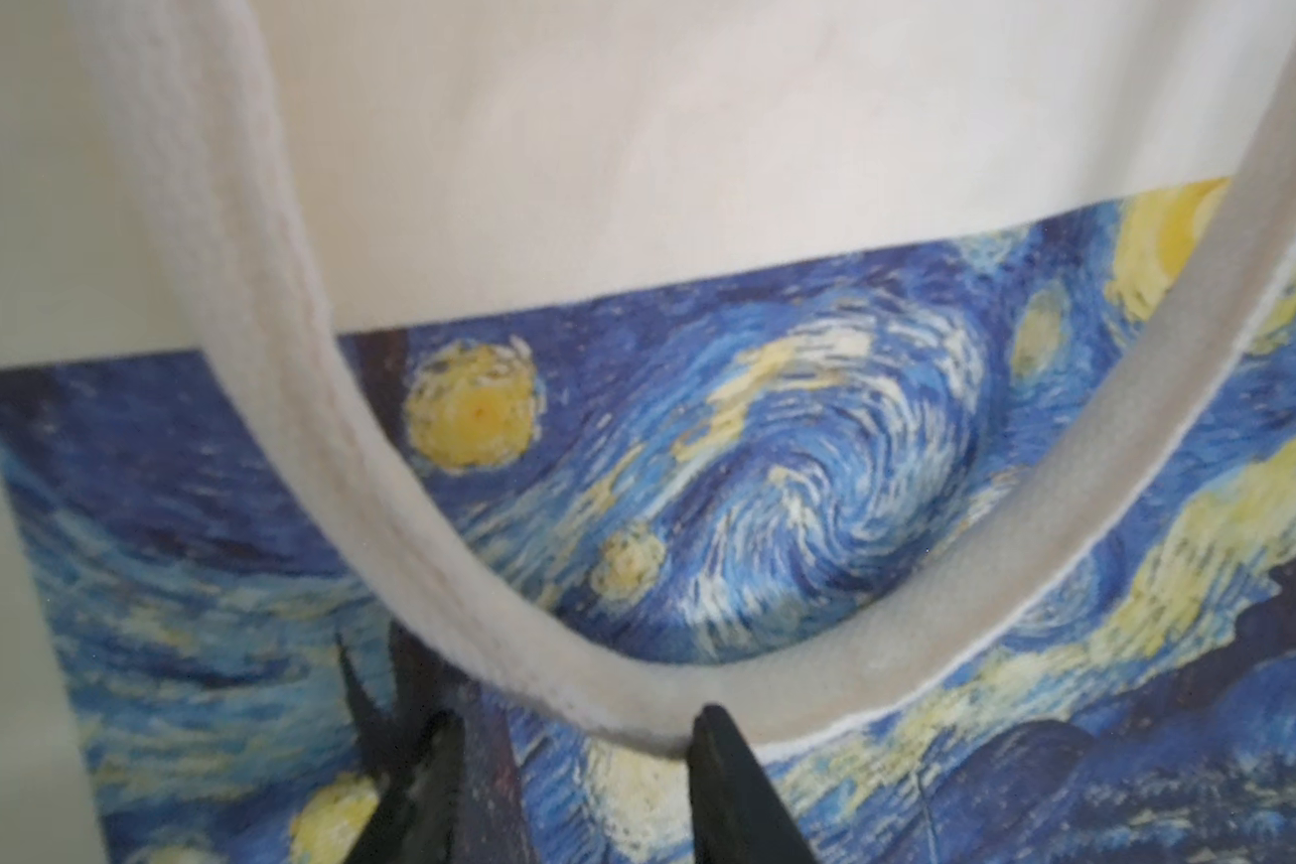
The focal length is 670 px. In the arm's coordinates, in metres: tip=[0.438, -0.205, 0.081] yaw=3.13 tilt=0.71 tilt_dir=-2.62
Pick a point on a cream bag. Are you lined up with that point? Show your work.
Cream bag: pixel (781, 149)
Spot straight below the gripper: (529, 702)
Gap right in the image ~ 0.033 m
Gap up in the image ~ 0.079 m
Image right, in the arm's axes = (cos(yaw), sin(yaw)) = (cos(3.13), sin(3.13)) = (-1.000, 0.012)
Image up, in the arm's axes = (-sin(yaw), cos(yaw)) = (-0.012, -1.000)
Move = gap right * image right + gap up * image up = 0.033 * (-1.000, 0.012) + 0.079 * (-0.012, -1.000) = (-0.034, -0.079) m
Goal = tip + move = (0.438, -0.205) + (-0.034, -0.079) = (0.404, -0.284) m
Distance to move = sqrt((-0.034)**2 + (-0.079)**2) = 0.086 m
Lined up (within 0.02 m)? 0.086 >= 0.02, so no
